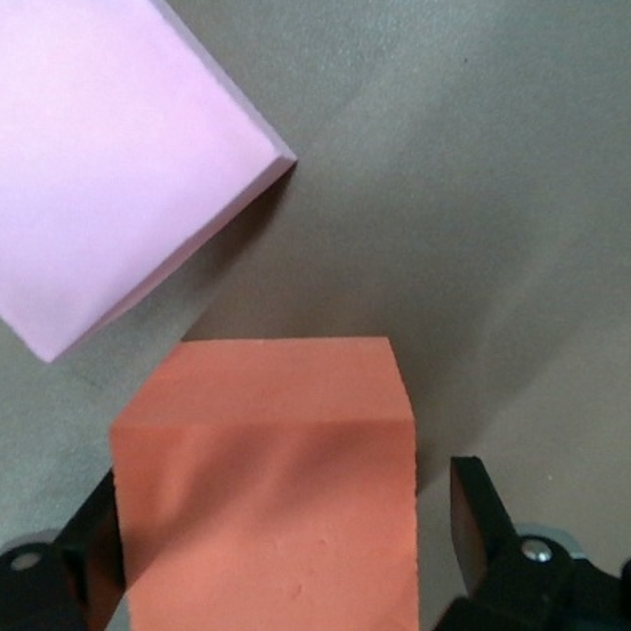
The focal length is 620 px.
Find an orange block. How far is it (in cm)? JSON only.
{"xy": [264, 454], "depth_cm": 11.9}
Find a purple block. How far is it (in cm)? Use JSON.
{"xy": [61, 139], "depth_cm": 11.3}
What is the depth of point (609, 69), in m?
0.170
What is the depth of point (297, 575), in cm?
12.3
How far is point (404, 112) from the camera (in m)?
0.172
